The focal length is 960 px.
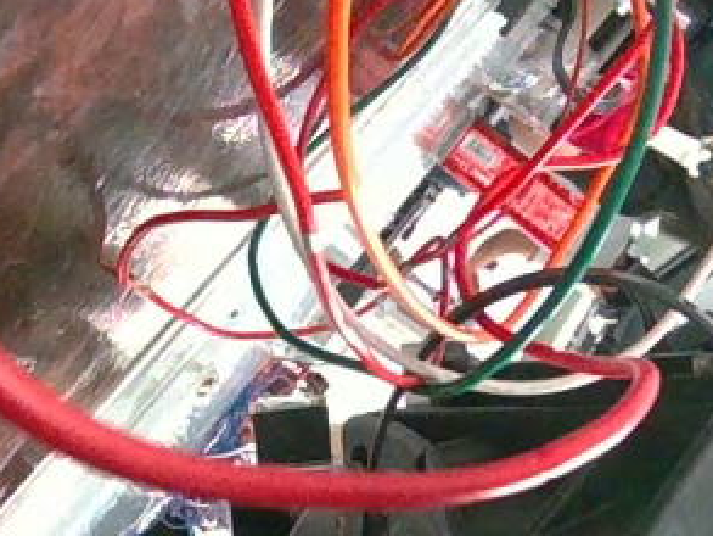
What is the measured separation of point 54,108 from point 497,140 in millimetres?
821

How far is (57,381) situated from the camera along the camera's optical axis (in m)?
0.16

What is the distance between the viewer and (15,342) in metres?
0.12

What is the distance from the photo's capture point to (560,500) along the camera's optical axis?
167 millimetres

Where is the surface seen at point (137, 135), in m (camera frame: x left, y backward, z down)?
(0.025, -0.110, -0.015)

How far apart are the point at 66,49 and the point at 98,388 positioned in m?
0.13

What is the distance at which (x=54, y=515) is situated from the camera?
245 millimetres

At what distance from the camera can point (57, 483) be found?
22.5 cm

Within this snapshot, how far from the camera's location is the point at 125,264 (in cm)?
14.1

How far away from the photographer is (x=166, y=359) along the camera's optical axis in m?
0.24

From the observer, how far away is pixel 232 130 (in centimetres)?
14.9

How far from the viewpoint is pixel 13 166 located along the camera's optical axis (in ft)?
0.28

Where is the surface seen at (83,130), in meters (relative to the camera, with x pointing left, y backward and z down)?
(0.026, -0.094, -0.013)

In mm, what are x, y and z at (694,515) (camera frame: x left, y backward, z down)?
(-56, -154, 41)
